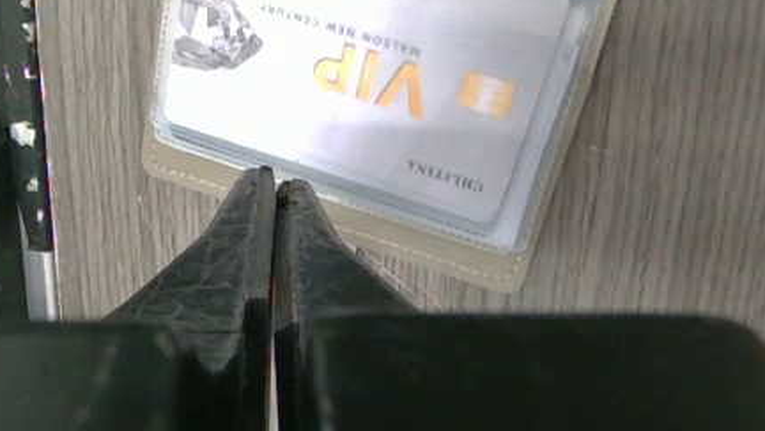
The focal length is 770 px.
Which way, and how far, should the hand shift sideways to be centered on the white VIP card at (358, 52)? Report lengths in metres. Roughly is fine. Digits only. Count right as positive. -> 0.02
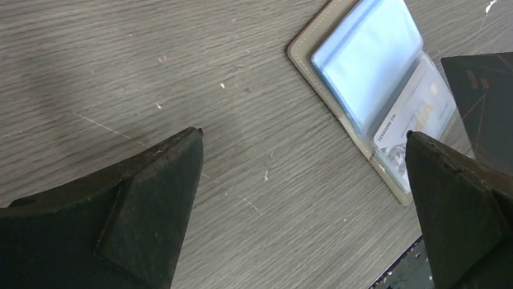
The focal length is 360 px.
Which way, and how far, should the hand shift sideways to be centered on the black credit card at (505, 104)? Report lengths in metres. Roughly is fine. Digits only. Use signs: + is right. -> 0.11
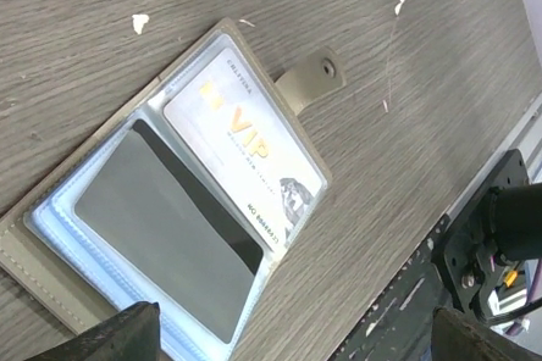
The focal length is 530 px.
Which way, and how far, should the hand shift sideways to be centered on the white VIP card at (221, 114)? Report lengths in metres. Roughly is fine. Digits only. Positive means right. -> -0.03
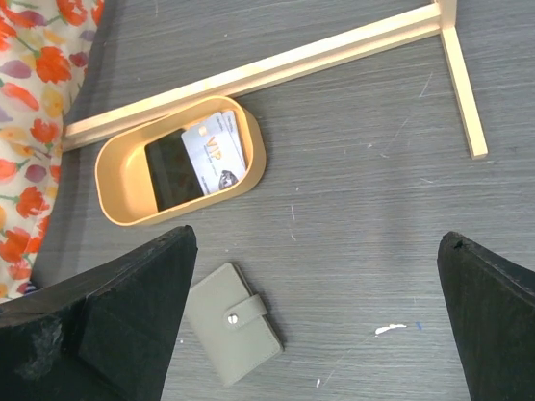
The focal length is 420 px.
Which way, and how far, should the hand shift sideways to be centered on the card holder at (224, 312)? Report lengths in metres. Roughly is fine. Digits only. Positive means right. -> -0.10
